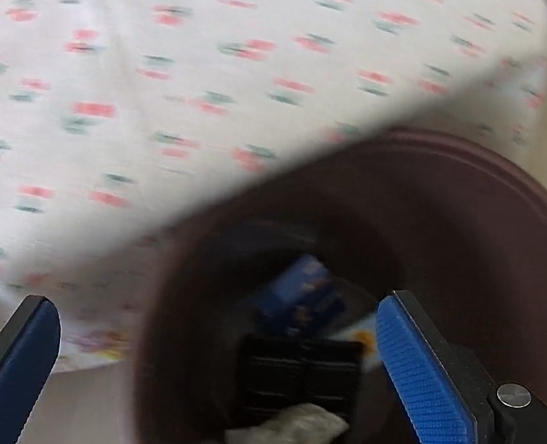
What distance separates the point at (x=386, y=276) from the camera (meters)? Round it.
About 0.41 m.

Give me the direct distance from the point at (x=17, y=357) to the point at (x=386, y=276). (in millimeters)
About 363 mm.

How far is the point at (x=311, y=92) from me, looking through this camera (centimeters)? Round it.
About 20 cm.

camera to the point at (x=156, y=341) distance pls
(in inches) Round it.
About 8 in.

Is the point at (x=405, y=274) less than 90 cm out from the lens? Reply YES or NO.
YES.

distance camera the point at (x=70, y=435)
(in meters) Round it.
About 0.42 m.

